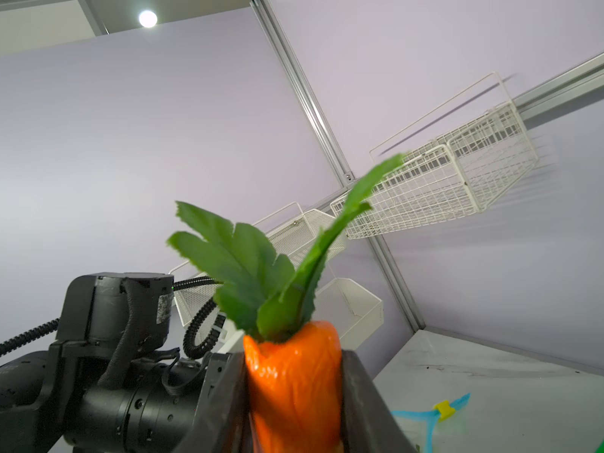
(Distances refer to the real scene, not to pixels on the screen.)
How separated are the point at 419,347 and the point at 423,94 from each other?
523mm

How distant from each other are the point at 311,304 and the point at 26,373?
24.1cm

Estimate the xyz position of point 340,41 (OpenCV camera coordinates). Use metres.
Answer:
(0.081, -0.372, 0.538)

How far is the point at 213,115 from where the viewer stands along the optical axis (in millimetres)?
592

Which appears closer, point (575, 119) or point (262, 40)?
point (575, 119)

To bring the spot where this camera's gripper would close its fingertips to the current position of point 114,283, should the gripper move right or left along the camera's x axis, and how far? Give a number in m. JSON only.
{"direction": "left", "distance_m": 0.132}

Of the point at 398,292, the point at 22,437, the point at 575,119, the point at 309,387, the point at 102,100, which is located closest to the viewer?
the point at 309,387

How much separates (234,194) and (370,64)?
38.3 centimetres

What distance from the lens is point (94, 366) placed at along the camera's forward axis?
0.599 ft

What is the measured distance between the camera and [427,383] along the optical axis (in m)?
0.529

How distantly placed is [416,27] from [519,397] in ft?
1.884

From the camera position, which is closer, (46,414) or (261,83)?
(46,414)

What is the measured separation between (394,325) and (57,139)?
2.832ft

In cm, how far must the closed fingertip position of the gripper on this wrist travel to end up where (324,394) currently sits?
2.3

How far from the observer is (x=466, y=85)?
1.273 ft

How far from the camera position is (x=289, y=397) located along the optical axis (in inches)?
2.88

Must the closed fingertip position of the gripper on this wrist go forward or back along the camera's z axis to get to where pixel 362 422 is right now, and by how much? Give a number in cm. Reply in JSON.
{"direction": "back", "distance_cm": 3.0}

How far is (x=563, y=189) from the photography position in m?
0.361

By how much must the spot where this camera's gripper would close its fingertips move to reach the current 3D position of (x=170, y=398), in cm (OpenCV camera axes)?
(-8.6, 6.3, 7.8)

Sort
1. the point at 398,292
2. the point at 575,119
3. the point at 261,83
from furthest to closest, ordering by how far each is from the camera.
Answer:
the point at 398,292 > the point at 261,83 > the point at 575,119

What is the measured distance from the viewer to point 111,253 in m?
0.474

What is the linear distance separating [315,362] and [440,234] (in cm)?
56.2

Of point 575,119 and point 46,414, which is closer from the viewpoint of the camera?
point 46,414

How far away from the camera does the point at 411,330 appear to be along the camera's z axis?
730mm

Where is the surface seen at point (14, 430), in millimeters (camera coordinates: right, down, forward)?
(-173, 115, 149)

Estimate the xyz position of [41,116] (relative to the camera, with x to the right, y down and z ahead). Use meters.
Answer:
(-0.498, -0.196, 0.458)

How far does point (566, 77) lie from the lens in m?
0.292
